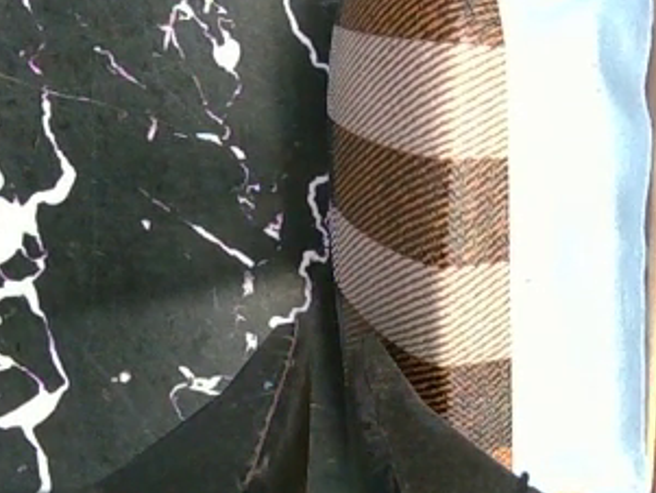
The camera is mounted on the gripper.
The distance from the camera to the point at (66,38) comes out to 182 mm.
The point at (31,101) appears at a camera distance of 185 mm.
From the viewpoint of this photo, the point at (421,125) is 130 mm away.
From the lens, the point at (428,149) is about 130 mm away.
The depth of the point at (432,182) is 130 mm.
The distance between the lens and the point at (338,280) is 156 mm.
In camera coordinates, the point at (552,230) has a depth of 203 mm.
